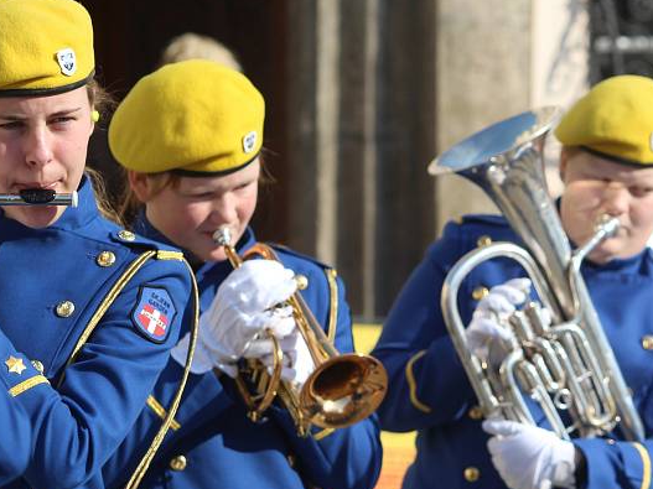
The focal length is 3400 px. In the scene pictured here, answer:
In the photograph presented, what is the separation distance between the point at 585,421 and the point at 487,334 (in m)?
0.30

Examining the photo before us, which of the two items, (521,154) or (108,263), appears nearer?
(108,263)

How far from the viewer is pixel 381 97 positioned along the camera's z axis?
46.4ft

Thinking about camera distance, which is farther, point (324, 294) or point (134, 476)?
point (324, 294)

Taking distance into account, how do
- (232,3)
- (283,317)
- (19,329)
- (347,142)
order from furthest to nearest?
(232,3)
(347,142)
(283,317)
(19,329)

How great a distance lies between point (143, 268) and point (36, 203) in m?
0.25

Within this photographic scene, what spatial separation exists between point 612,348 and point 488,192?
40 cm

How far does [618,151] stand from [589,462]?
754 mm

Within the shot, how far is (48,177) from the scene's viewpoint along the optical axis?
4.91 metres

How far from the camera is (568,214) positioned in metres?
6.82

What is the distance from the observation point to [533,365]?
6.52 m

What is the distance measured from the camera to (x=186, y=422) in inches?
230

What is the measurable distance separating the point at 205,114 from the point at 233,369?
466 millimetres

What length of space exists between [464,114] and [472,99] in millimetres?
72

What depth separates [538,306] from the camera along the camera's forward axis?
6578 millimetres

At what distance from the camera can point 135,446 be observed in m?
5.60

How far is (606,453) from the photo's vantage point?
6382 millimetres

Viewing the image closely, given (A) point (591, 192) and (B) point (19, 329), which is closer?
(B) point (19, 329)

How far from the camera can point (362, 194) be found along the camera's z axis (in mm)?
14126

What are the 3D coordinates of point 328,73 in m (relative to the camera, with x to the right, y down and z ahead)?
(0.01, -0.70, 14.04)

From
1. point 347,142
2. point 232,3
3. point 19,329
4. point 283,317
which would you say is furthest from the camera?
point 232,3

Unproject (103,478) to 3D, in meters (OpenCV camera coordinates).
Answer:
(-0.36, 0.38, 5.45)

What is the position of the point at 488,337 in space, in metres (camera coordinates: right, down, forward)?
(0.31, 0.18, 6.46)
